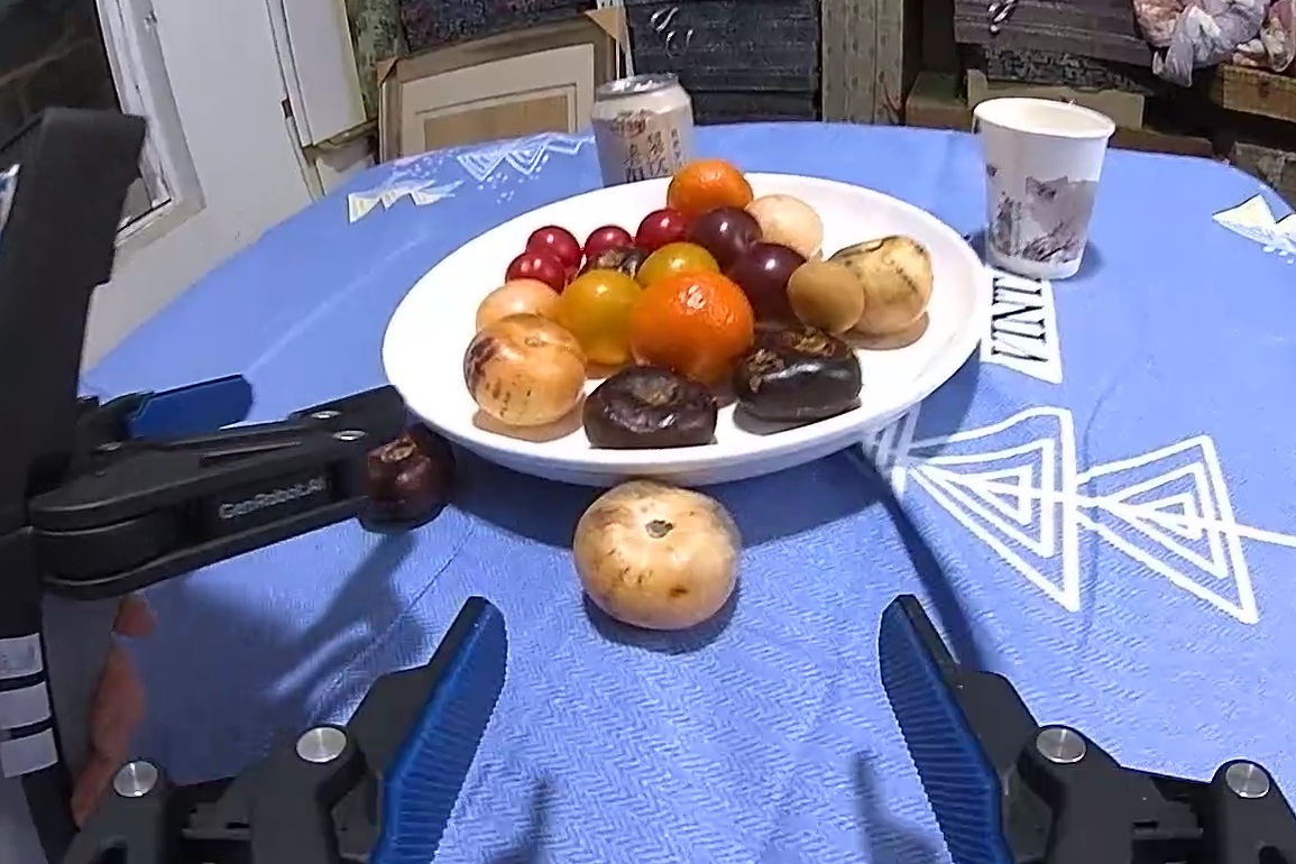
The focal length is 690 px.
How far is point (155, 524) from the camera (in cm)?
10.8
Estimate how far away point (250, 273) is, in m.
0.485
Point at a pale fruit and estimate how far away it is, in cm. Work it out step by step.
Pixel: (658, 554)
Edges: (574, 537), (736, 577)
Apparent span = sqrt((736 - 574)^2 + (577 - 537)^2) = 167 px
True span ≈ 4.4 cm
Depth = focal length * true span / apparent span = 690 * 4.4 / 167 = 18.2 cm
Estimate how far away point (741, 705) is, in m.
0.168
